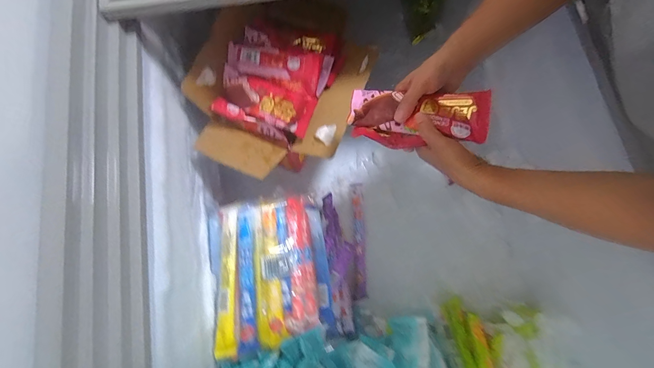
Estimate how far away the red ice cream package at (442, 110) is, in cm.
43.8
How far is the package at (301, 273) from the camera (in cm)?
57.6
